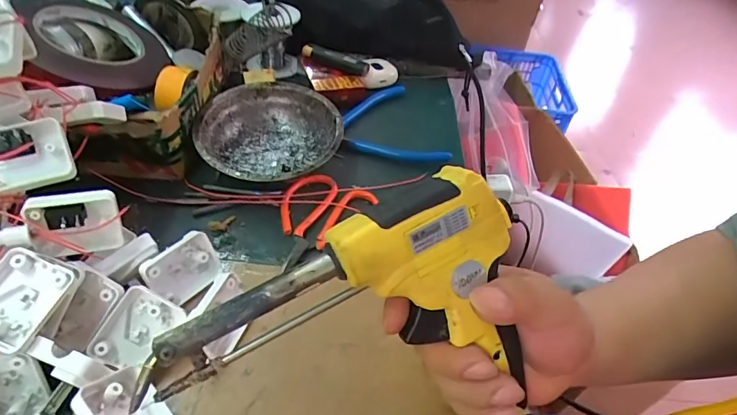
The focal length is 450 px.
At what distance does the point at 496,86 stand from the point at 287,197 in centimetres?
35.7

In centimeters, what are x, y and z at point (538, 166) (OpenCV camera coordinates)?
(36.9, -8.9, 97.8)

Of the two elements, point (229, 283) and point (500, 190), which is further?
point (500, 190)

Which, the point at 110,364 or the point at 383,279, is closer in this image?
the point at 383,279

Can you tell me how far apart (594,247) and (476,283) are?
1.752 feet

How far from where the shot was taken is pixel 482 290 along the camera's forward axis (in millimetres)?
218

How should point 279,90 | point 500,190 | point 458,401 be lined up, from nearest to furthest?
point 458,401, point 279,90, point 500,190

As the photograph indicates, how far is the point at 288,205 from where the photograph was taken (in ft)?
1.26

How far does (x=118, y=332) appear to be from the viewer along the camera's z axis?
0.28 m

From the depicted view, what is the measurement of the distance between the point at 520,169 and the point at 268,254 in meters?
0.43

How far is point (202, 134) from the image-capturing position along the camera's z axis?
1.304ft

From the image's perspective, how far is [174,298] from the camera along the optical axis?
311mm

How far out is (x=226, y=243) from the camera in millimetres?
359

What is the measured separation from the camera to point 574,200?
93.6 centimetres

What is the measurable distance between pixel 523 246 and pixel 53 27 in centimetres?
51.1

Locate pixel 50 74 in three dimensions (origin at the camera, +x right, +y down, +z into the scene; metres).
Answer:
(-0.249, -0.104, 0.353)

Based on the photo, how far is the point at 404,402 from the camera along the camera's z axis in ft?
0.92

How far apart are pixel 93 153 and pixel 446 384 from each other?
33.8 centimetres

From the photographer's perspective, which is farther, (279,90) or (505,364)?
(279,90)

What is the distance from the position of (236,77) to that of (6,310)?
1.167 feet

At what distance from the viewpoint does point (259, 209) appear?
385 mm

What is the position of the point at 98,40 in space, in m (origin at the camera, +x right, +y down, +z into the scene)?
(-0.255, -0.157, 0.426)

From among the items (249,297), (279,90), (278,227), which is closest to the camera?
(249,297)
